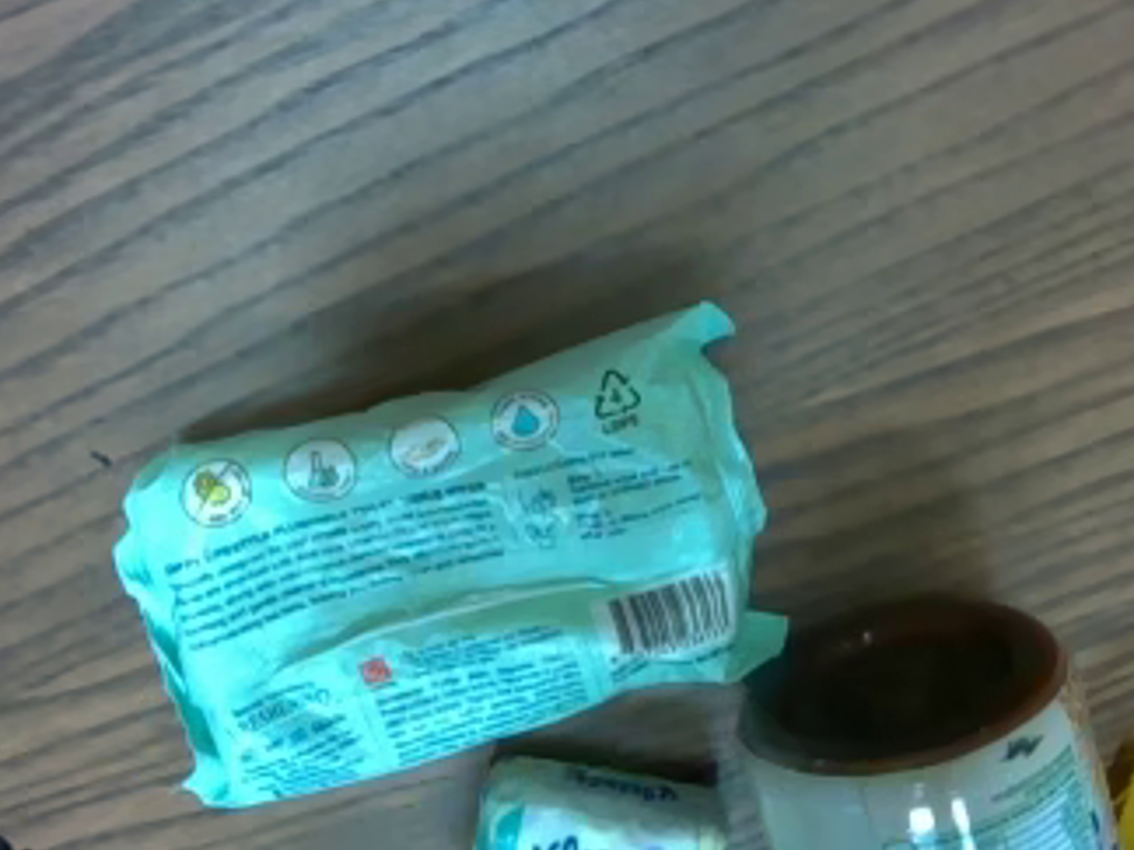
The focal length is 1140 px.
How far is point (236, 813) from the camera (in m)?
0.252
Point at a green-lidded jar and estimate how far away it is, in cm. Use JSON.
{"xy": [918, 743], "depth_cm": 19.7}
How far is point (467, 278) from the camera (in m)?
0.227
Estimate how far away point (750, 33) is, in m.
0.219
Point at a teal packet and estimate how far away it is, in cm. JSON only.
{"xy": [439, 564], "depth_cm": 21.8}
